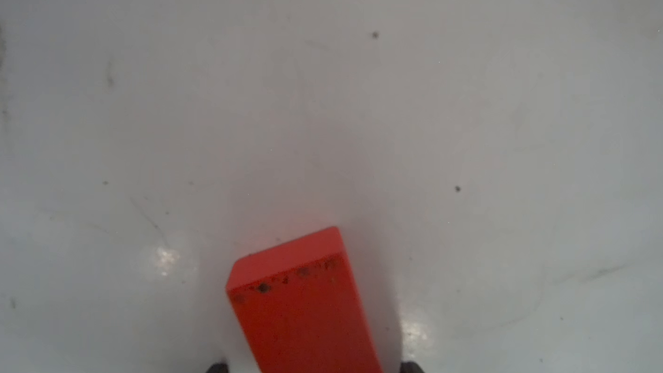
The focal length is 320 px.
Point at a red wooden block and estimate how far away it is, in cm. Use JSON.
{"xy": [289, 287], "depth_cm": 7.3}
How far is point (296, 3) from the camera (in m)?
0.069
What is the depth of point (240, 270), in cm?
7.9
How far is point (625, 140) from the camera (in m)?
0.082
